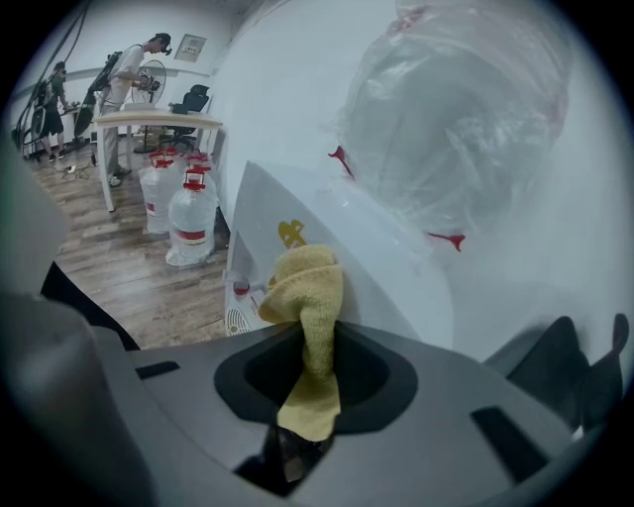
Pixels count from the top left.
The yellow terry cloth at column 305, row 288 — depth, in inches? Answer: 3.8 inches
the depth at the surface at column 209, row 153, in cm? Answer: 91.0 centimetres
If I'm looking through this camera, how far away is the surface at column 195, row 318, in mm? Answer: 596 millimetres
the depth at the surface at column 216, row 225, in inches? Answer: 42.8 inches
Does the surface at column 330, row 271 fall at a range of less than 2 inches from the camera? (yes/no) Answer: No
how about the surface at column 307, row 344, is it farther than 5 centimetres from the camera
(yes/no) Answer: Yes
